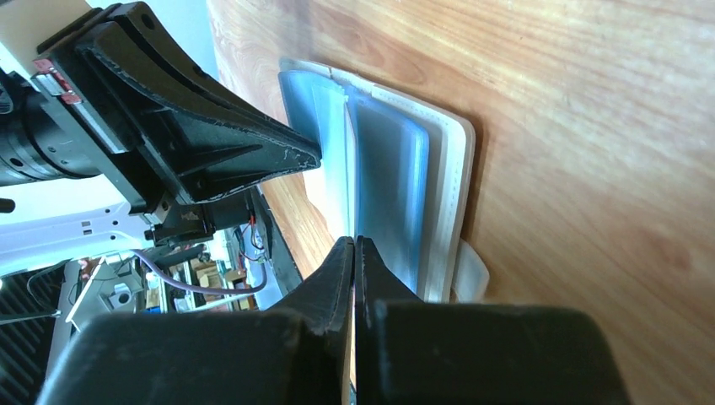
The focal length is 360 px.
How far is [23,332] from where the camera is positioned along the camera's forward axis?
351.7cm

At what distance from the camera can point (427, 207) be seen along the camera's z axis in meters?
0.13

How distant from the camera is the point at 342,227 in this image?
8.29 inches

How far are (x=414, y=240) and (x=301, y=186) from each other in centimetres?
18.4

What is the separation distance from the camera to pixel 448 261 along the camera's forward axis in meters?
0.12

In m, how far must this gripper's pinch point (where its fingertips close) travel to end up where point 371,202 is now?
0.03

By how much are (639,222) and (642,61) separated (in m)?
0.03

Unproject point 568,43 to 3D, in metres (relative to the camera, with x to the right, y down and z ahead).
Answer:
(0.045, -0.033, 0.076)

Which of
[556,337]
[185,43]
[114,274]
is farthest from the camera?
[114,274]

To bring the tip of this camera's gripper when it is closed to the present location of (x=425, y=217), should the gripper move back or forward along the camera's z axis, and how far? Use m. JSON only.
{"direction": "back", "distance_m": 0.018}

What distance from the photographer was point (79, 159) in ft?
0.63

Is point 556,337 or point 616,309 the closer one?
point 556,337

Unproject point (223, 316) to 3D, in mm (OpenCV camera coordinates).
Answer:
(-12, 11, 34)

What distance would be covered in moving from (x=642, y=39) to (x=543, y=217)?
1.70 inches

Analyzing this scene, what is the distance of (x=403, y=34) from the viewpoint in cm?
12.7

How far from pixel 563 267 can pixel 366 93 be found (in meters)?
0.10

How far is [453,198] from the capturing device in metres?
0.12

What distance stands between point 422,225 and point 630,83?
0.08m

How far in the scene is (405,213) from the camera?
0.452 ft

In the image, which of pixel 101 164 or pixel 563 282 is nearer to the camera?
pixel 563 282

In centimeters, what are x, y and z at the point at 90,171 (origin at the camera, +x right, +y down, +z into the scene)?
(-14.9, -1.6, 20.2)

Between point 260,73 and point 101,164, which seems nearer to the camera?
point 101,164

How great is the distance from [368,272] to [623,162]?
2.50 inches

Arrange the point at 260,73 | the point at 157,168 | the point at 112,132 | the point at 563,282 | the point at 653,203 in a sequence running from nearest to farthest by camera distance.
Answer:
the point at 653,203 < the point at 563,282 < the point at 112,132 < the point at 157,168 < the point at 260,73

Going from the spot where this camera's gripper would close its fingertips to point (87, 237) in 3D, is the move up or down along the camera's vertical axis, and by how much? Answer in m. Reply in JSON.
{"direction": "down", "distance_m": 0.026}

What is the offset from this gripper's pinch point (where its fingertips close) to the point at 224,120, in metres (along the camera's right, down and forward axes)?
(-0.061, -0.060, 0.039)

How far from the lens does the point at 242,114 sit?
0.20m
